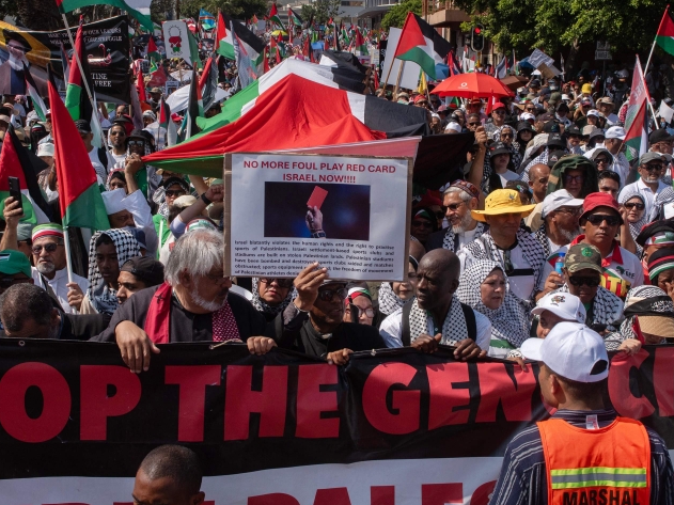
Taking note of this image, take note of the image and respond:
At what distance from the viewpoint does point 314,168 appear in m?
3.72

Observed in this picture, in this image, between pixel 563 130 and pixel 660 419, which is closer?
pixel 660 419

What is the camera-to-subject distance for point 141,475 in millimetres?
2777

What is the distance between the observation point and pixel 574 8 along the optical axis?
23.5 metres

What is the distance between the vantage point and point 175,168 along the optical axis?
6795 mm

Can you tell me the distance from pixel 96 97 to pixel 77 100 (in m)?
2.31

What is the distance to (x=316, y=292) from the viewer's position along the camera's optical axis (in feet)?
12.2

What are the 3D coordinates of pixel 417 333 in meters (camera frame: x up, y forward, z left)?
(-0.36, 4.35, -0.36)

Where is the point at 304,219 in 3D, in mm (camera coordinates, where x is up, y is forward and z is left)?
(126, 3723, 122)

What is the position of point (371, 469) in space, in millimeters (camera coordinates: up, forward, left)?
(-839, 3787, -132)

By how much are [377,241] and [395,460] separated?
858 millimetres

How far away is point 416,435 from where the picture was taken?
3.82 meters

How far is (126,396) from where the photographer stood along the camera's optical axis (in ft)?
12.0

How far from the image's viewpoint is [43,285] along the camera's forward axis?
221 inches

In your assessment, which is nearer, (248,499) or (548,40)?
(248,499)

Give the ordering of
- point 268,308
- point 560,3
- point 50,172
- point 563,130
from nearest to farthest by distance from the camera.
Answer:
point 268,308
point 50,172
point 563,130
point 560,3

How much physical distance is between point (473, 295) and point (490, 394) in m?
1.12

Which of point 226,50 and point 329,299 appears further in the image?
point 226,50

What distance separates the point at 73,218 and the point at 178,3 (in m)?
74.1

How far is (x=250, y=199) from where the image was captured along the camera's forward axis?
370cm

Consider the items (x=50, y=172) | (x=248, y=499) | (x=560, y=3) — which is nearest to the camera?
(x=248, y=499)

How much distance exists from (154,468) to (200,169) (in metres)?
4.24

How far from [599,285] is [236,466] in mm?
2117
